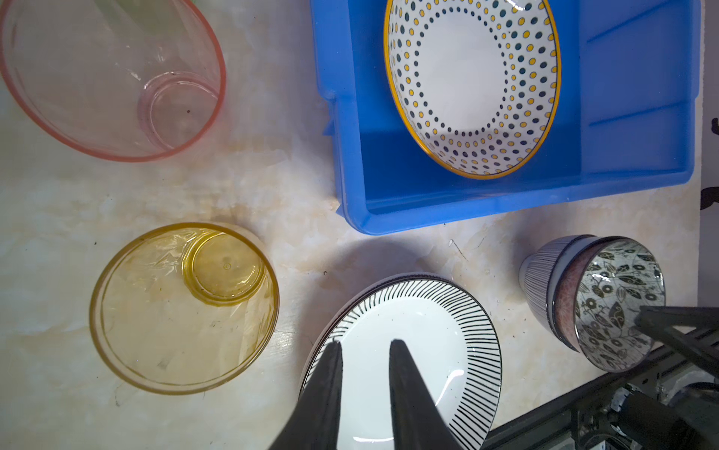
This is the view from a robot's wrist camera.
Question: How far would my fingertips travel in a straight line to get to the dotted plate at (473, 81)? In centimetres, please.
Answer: 27.3 cm

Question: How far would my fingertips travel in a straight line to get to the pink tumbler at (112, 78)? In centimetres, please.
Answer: 24.9 cm

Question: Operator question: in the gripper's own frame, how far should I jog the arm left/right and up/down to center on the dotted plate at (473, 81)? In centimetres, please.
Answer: 11.8 cm to the right, 8.7 cm up

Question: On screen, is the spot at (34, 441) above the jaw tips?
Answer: no

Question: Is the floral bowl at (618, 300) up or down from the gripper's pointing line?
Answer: down

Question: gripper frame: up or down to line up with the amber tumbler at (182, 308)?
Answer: down

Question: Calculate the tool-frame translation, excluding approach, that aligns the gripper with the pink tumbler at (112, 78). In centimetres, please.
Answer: 18.1 cm to the left, 8.9 cm up

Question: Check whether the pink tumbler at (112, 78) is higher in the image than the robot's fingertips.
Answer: yes

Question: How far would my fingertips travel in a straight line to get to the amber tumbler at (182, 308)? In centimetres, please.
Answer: 18.6 cm

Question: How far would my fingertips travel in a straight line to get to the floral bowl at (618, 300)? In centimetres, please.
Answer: 34.9 cm

